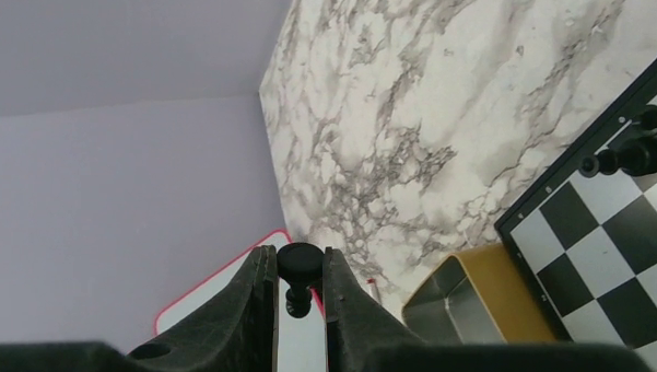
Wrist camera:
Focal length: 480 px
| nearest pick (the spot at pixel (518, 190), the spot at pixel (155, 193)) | spot at pixel (518, 190) |
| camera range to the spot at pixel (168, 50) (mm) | 792 |
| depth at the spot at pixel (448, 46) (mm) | 396 |
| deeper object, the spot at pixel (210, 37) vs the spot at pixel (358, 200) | spot at pixel (210, 37) |
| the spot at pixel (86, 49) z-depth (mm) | 735 |
